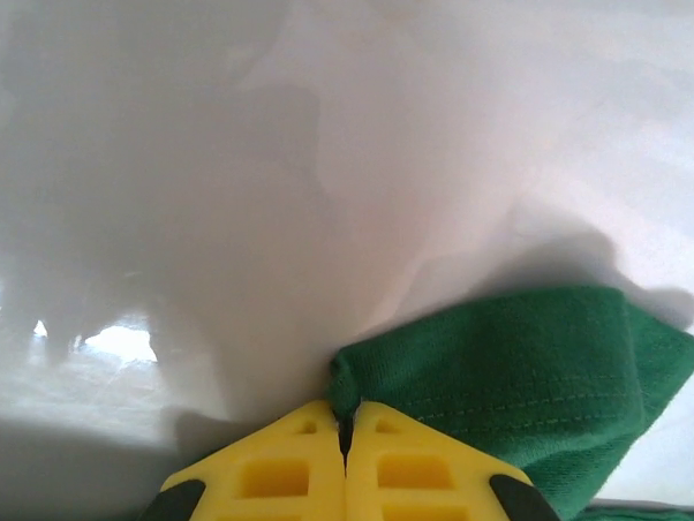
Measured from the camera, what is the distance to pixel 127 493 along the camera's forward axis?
0.284ft

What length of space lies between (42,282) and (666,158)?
0.109 meters

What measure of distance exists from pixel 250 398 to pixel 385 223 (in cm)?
4.1

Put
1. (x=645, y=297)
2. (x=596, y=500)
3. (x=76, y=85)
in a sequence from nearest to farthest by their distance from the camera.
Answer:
(x=76, y=85), (x=645, y=297), (x=596, y=500)

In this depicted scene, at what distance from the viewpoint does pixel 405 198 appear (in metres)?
0.072

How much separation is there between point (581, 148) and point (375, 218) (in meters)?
0.039

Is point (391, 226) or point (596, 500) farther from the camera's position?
point (596, 500)

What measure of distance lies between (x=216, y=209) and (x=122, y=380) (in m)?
0.034

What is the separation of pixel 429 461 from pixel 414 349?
0.081 feet

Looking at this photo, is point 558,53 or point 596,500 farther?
point 596,500

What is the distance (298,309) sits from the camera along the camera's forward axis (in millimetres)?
76

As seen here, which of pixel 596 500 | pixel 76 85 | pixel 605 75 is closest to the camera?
pixel 76 85

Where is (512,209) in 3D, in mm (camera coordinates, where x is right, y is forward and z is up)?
(29, 81, 9)

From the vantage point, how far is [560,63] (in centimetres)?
6.8

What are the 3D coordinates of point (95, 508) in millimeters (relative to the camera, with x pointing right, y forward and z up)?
(-49, 86, -48)

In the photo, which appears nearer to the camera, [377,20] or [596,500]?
[377,20]

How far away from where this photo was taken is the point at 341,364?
0.087 metres

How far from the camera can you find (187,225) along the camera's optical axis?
0.204ft

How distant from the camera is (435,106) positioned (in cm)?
6.5

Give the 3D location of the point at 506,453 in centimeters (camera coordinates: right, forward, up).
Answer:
(3.2, 9.0, -3.8)

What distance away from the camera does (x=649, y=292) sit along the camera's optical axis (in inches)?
4.35

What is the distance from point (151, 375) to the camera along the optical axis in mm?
74

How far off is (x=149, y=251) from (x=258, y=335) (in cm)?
2.4
